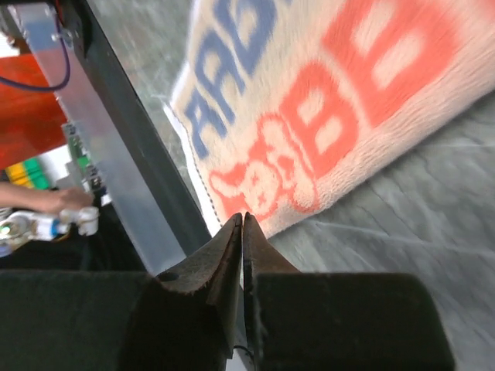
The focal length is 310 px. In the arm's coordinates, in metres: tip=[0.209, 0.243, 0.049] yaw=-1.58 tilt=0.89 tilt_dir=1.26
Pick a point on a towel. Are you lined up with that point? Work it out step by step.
Towel: pixel (299, 96)
Where the gripper would land if lowered vertically: (290, 194)
Offset right in the picture: about 0.000 m
Offset up in the picture: about 0.054 m
Picture right, in the arm's axes = (cos(yaw), sin(yaw)) = (cos(-1.58), sin(-1.58)) = (-0.009, -1.000)
Picture up, in the arm's axes = (-sin(yaw), cos(yaw)) = (1.000, -0.009)
Move = offset right * picture right + offset up * picture up = 0.000 * (-0.009, -1.000) + 0.054 * (1.000, -0.009) = (0.054, 0.000) m
Goal = tip + move = (0.209, 0.243) + (0.054, 0.000) = (0.263, 0.243) m
Distance to move = sqrt(0.054^2 + 0.000^2) = 0.054 m
Lined up (within 0.02 m)? 0.054 >= 0.02, so no
